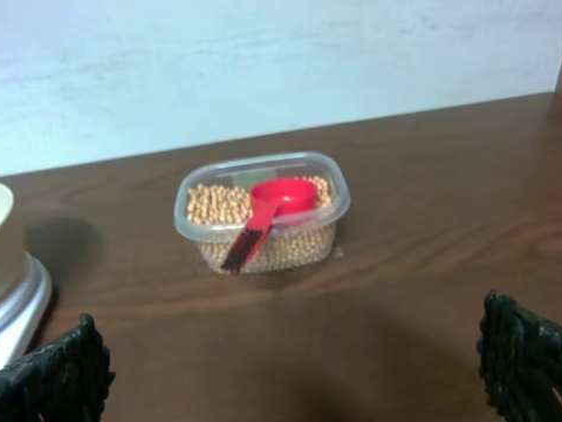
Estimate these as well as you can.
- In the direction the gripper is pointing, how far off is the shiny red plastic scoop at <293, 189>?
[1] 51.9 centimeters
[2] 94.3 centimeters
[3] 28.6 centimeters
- 3
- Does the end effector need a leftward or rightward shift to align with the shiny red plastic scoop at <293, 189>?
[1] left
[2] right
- 2
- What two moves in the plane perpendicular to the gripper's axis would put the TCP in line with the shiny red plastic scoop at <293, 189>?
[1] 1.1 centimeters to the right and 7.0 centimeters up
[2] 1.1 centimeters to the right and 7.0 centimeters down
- 2
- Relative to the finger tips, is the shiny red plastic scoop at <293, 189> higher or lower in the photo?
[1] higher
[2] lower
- 1
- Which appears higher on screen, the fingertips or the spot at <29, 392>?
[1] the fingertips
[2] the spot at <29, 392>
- 1
